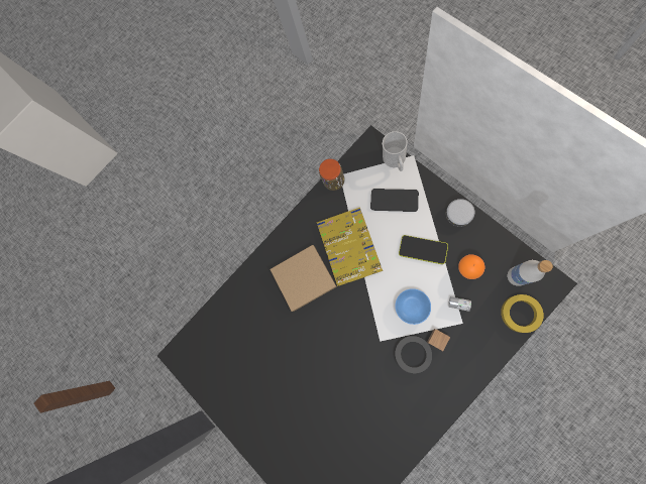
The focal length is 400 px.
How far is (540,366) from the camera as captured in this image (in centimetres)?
180.1

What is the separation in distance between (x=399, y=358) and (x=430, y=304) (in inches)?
7.56

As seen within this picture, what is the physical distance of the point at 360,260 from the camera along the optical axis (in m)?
1.303

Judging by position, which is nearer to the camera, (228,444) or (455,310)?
(455,310)

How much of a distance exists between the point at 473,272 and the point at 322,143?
4.153ft

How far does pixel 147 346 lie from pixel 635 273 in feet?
7.903

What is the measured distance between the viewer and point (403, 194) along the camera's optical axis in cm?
132.6

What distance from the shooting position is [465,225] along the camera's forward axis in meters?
1.277

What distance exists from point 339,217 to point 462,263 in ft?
1.376

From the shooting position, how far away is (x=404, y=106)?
215.3 cm

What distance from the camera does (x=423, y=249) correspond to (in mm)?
1280

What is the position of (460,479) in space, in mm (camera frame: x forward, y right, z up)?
(1764, 610, -1053)

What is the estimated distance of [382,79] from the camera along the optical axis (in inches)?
86.84

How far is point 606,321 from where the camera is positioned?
1.794 meters

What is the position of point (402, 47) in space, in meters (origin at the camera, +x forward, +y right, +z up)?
(2.224, 0.442, 1.085)

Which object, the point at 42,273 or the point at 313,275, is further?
the point at 42,273
